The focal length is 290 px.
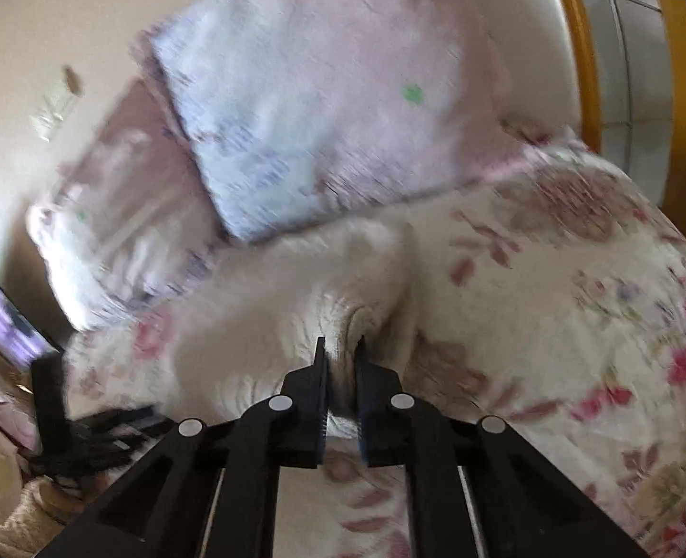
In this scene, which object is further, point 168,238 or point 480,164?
point 168,238

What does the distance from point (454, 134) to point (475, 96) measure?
0.201ft

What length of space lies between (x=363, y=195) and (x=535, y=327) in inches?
9.72

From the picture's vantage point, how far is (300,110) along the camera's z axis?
28.3cm

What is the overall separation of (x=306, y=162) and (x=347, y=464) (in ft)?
0.99

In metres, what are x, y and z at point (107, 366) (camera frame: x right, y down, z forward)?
(-0.403, 0.154, 0.367)

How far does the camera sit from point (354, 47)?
0.24m

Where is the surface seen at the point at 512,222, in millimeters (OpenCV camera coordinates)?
(174, -57, 262)

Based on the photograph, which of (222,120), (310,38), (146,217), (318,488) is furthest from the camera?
(146,217)

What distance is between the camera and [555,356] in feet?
0.52

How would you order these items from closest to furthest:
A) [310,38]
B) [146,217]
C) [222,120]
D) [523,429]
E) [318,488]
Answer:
1. [523,429]
2. [318,488]
3. [310,38]
4. [222,120]
5. [146,217]

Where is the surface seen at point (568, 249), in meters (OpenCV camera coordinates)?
(0.206, -0.025, 0.210)

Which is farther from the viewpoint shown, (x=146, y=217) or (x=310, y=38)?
(x=146, y=217)

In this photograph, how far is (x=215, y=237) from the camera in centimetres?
40.7

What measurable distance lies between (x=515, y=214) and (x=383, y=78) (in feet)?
0.66

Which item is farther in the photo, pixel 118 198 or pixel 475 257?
pixel 118 198

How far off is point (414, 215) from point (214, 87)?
0.29 metres

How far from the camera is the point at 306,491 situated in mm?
159

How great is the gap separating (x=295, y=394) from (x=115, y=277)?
0.47 m

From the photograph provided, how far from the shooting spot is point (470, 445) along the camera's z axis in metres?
0.06

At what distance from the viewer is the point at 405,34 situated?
0.743 feet

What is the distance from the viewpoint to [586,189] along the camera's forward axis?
0.24m

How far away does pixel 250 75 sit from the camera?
0.27m
